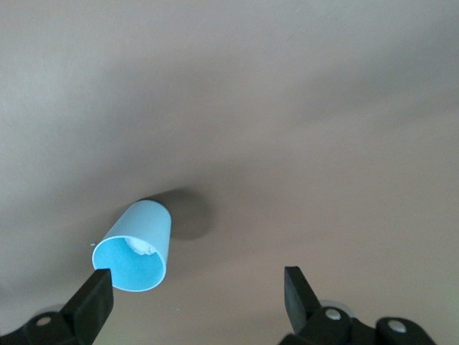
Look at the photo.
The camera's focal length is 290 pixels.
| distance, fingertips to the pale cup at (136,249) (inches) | 8 |
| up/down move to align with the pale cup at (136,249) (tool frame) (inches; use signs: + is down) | 2 |
